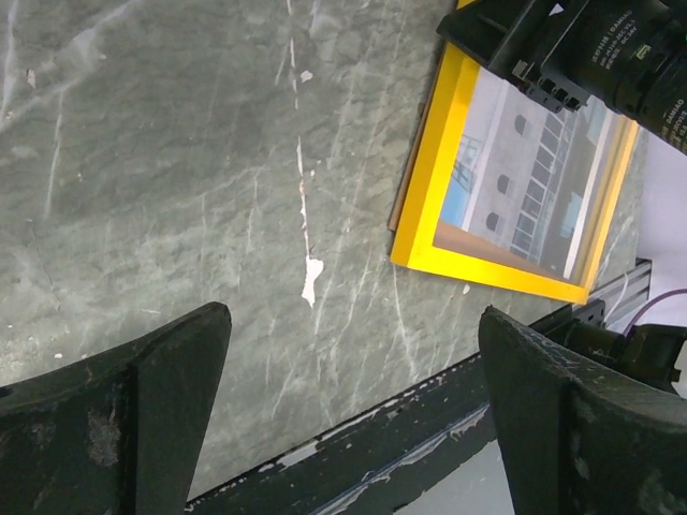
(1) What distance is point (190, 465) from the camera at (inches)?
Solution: 4.8 in
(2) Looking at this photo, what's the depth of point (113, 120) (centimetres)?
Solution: 23.3 cm
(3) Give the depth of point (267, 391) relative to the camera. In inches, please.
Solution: 12.4 in
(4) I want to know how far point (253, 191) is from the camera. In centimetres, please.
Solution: 28.5 cm
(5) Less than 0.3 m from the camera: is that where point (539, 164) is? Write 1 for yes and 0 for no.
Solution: 0
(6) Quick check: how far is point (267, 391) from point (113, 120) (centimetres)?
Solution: 18.8 cm
